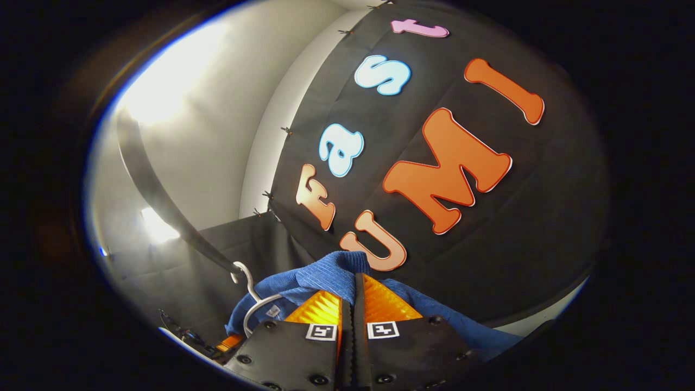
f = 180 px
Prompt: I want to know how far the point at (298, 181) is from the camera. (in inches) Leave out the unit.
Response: 36.7

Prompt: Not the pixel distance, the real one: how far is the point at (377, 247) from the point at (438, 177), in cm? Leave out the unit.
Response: 43.8

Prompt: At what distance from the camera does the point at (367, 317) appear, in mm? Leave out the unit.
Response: 74

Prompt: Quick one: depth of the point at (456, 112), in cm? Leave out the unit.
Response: 38.7

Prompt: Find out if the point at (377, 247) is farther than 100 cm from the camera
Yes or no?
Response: No.

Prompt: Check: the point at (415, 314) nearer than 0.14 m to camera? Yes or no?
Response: Yes.

